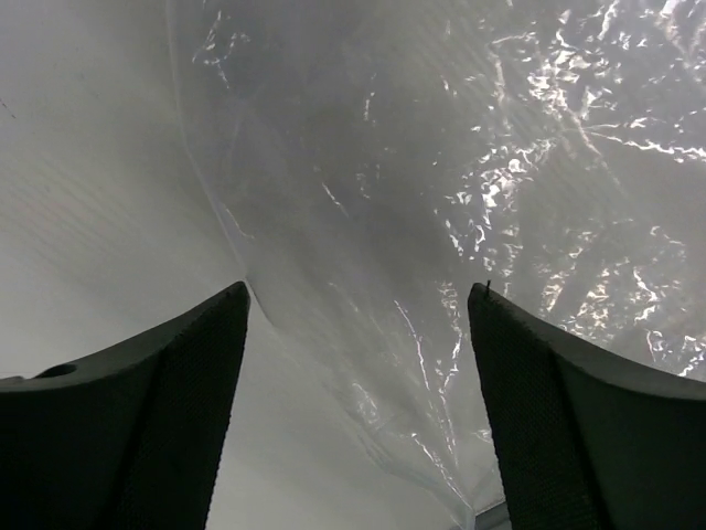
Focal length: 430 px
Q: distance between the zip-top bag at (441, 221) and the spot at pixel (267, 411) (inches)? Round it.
Best guess: 6 inches.
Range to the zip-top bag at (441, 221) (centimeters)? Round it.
Roughly 19 centimeters from the viewpoint.
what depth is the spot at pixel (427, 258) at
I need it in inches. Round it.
Its depth is about 8 inches.
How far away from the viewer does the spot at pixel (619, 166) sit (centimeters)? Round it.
It's about 18 centimeters away.
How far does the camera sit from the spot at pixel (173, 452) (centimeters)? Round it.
10 centimeters or so.
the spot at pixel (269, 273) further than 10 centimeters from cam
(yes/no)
yes
